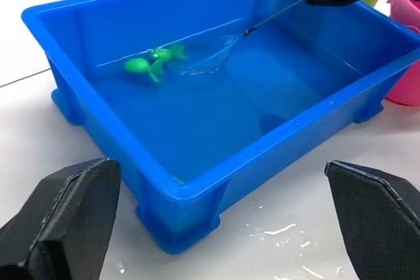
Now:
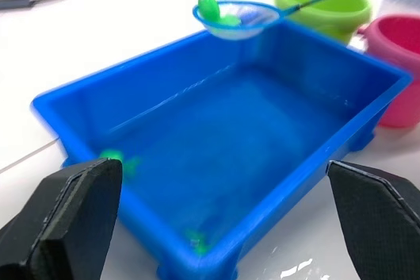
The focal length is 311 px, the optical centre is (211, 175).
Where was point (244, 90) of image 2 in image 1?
[254, 44]
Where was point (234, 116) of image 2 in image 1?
[239, 68]
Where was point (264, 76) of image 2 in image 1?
[277, 32]
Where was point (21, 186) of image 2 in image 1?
[8, 112]
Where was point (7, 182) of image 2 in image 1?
out of view
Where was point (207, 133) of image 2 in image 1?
[208, 82]
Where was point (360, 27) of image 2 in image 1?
out of view
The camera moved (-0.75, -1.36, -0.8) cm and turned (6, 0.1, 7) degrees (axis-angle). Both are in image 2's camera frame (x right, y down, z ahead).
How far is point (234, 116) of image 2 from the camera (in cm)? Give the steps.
Match in image 1: (239, 68)
Lens distortion: small
Without the rotation = (239, 68) rotated by (-6, -0.1, -7) degrees = (227, 101)
Disparity in y = 101 - 116 = -15 px
Pixels from centre = 101 - 175 = -74 px
Depth = (focal length * move down - pixels from centre * move ahead) / disparity = (311 * (-1.36) - (-74) * (-0.8)) / (-15) = (-422.96 - 59.2) / (-15) = -482.16 / (-15) = 32.1 cm
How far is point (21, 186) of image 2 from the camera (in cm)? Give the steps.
Match in image 1: (8, 112)
Lens distortion: small
Without the rotation = (8, 112) rotated by (-6, -0.1, -7) degrees = (5, 170)
Disparity in x = 5 - 21 = -16 px
Pixels from centre = 5 - 211 = -206 px
Depth = (focal length * move right - pixels from centre * move ahead) / disparity = (311 * (-0.75) - (-206) * (-0.8)) / (-16) = (-233.25 - 164.8) / (-16) = -398.05 / (-16) = 24.9 cm
